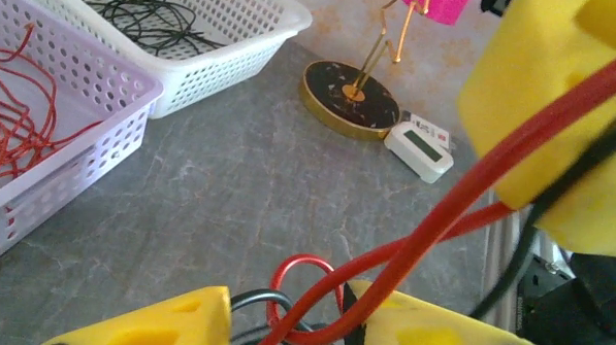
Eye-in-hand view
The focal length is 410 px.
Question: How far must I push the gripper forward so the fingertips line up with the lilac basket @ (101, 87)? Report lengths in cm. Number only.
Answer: 30.4

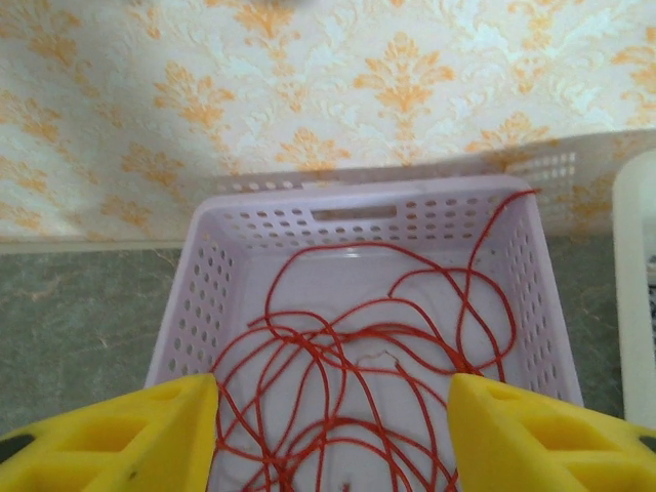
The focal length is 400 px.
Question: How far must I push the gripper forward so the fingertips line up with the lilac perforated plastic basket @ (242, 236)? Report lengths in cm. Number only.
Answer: 25.1

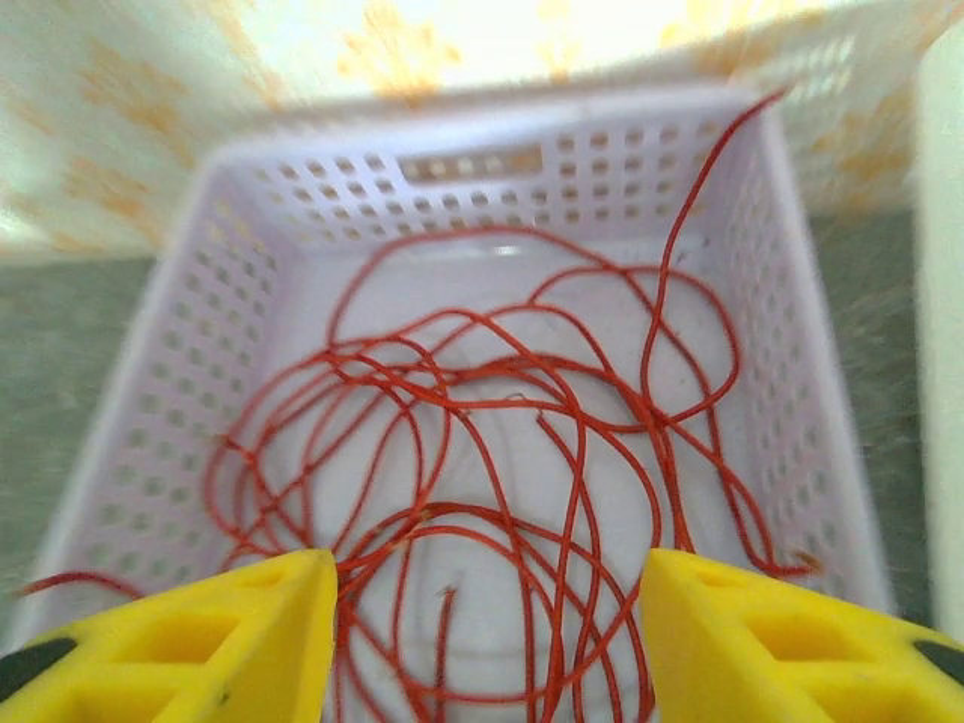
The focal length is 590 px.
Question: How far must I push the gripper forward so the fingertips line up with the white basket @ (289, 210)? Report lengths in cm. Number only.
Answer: 24.1

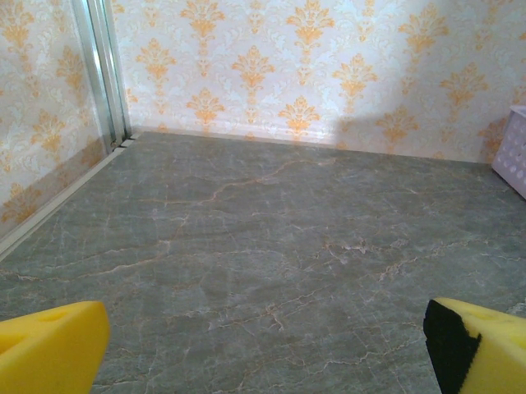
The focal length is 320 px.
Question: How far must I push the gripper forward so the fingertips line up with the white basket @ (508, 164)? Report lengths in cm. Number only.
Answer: 31.6

